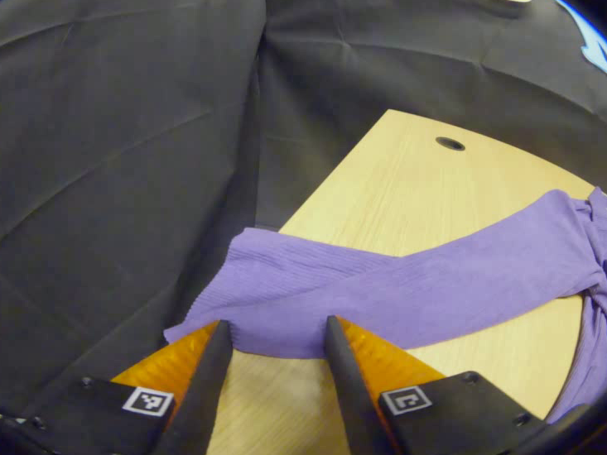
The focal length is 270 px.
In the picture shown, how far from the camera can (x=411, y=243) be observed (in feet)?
0.769

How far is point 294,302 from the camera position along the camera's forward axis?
0.166 m

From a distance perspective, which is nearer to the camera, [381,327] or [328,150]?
[381,327]

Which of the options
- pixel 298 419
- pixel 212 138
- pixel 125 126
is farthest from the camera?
pixel 212 138

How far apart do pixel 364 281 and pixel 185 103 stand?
2.189 ft

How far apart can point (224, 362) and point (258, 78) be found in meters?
1.009

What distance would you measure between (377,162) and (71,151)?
0.553 meters

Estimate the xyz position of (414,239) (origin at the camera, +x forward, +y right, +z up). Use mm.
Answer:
(238, 107, -13)

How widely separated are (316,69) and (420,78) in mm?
337

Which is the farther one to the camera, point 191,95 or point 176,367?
point 191,95

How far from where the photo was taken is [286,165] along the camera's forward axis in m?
1.044

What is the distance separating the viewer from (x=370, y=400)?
70 mm

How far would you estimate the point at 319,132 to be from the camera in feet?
2.868

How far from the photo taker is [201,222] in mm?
809

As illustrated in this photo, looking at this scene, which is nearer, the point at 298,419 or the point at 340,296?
the point at 298,419

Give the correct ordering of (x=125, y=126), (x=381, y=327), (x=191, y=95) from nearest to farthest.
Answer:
(x=381, y=327) → (x=125, y=126) → (x=191, y=95)

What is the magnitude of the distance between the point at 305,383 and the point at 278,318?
0.050m

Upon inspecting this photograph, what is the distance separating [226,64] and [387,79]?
0.487 meters

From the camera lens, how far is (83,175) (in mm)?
387

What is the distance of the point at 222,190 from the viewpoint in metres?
0.859

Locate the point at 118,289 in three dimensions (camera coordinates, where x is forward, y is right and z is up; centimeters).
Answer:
(54.6, -47.6, -18.8)

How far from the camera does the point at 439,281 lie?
0.601 ft

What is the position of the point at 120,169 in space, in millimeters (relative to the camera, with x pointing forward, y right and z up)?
(472, -404, 147)
